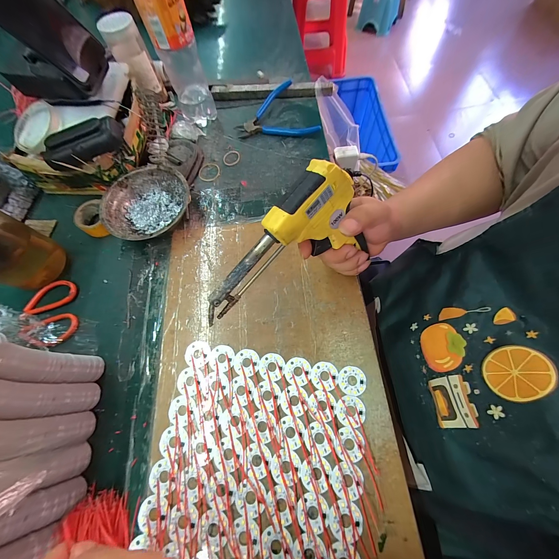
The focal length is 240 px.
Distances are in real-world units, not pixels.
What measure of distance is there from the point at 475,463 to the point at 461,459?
0.01 m

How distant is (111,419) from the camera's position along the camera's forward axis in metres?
0.28

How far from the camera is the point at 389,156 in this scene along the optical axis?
3.687 feet

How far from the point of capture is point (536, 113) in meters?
0.26

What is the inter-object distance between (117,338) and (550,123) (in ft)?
1.77

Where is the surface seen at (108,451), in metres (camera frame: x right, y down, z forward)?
(-0.189, 0.190, 0.262)

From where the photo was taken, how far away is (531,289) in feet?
0.68

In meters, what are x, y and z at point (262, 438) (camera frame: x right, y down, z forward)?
(-0.018, 0.170, 0.253)

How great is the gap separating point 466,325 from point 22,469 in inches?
17.00

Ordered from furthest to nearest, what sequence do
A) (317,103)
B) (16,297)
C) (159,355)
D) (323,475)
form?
(317,103) → (16,297) → (159,355) → (323,475)

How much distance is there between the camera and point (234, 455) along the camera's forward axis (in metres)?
0.25

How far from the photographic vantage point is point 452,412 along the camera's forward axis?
22.3 cm

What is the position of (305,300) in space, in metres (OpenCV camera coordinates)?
(0.033, 0.028, 0.310)

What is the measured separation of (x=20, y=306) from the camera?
33.4cm

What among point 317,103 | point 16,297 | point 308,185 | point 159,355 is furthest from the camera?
point 317,103

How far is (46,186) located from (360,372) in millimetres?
560

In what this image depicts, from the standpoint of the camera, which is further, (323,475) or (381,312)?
(381,312)

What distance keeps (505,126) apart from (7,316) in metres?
0.70

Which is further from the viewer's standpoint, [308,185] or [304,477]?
[304,477]

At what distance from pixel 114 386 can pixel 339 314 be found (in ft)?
0.95

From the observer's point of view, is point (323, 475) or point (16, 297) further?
point (16, 297)

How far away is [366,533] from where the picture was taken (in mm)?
220

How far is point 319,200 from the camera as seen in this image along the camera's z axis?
0.697 feet
